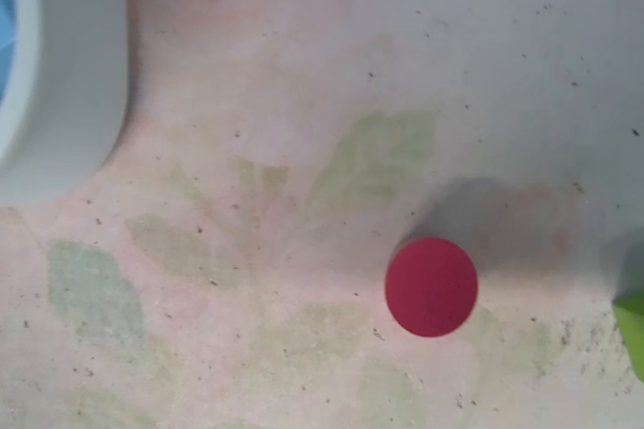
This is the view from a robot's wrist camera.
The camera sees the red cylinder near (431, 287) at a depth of 0.150 meters.
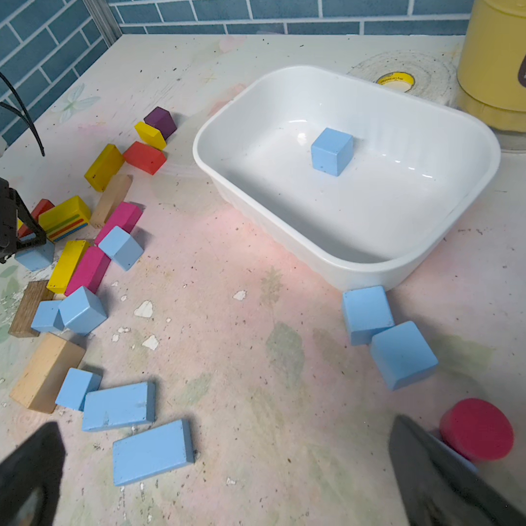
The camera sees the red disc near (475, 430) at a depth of 0.188 meters.
